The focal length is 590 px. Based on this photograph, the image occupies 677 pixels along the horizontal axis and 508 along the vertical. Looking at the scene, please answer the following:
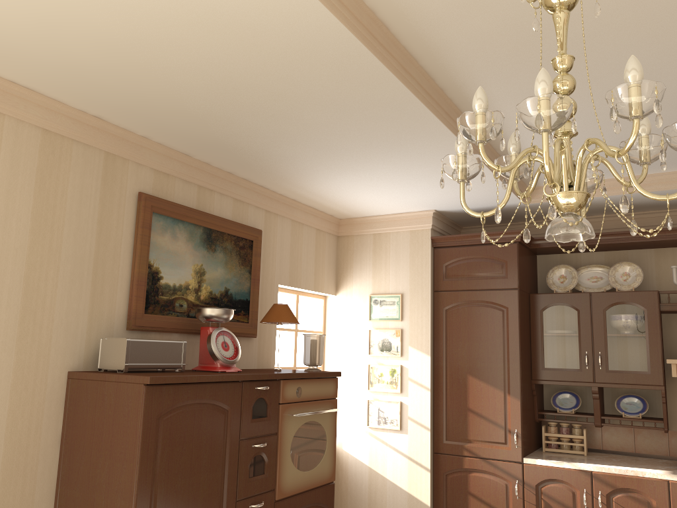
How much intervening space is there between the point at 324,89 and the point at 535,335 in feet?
8.44

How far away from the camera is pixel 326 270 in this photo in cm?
447

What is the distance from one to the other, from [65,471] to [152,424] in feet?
1.59

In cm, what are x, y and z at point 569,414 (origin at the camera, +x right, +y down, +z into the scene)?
(157, 109, 399)

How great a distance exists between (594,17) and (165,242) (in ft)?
7.19

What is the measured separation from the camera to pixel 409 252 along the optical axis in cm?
432

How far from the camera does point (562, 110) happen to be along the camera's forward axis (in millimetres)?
1032

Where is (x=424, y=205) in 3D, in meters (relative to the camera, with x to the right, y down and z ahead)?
(0.60, -0.34, 4.12)

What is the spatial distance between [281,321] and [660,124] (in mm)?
2522

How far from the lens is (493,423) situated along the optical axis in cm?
387

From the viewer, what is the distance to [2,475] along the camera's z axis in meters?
2.28

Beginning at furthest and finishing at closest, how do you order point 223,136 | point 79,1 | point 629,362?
1. point 629,362
2. point 223,136
3. point 79,1

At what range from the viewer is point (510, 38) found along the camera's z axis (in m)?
2.13

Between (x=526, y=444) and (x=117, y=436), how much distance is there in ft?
8.69

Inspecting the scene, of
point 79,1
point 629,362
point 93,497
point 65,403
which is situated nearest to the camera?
point 79,1

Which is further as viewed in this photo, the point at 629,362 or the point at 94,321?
the point at 629,362

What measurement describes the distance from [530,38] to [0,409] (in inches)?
96.5

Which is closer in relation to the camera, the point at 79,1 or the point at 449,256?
the point at 79,1

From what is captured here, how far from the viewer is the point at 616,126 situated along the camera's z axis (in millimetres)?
1118

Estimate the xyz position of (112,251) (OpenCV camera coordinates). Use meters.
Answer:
(-1.08, -0.01, 2.79)

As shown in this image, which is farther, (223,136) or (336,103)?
(223,136)

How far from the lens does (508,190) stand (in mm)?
1316

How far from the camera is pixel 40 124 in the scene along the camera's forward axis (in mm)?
2496
